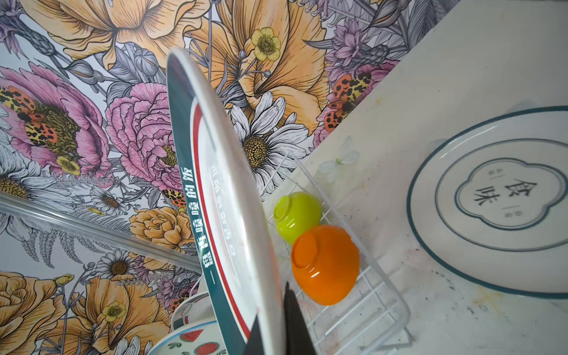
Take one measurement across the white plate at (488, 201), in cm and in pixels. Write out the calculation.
Physical size ≈ 18.3 cm
Edge pixels: (487, 121), (487, 286)
Size in pixels = 286 - 121 = 165 px
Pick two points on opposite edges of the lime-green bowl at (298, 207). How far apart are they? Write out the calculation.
Physical size ≈ 9.8 cm
Edge pixels: (276, 229), (316, 198)
Size in pixels = sqrt((316 - 276)^2 + (229 - 198)^2) = 51 px
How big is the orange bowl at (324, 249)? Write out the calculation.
Physical size ≈ 9.5 cm
Edge pixels: (297, 283), (354, 245)
Size in pixels = sqrt((354 - 297)^2 + (283 - 245)^2) = 69 px
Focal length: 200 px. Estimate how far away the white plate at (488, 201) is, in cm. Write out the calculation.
Depth = focal length * physical size / size in pixels = 200 * 18.3 / 165 = 22.2 cm
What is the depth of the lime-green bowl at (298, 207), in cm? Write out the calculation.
Depth = focal length * physical size / size in pixels = 200 * 9.8 / 51 = 38.4 cm
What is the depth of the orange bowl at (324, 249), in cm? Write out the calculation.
Depth = focal length * physical size / size in pixels = 200 * 9.5 / 69 = 27.5 cm
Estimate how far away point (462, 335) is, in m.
0.191
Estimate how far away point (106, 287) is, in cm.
71.2
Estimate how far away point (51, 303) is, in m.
0.610
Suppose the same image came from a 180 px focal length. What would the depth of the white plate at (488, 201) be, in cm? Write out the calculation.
Depth = focal length * physical size / size in pixels = 180 * 18.3 / 165 = 20.0 cm
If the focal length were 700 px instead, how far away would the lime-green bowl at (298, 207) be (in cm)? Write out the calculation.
Depth = focal length * physical size / size in pixels = 700 * 9.8 / 51 = 134.5 cm
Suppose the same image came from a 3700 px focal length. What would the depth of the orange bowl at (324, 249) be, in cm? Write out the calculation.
Depth = focal length * physical size / size in pixels = 3700 * 9.5 / 69 = 509.4 cm
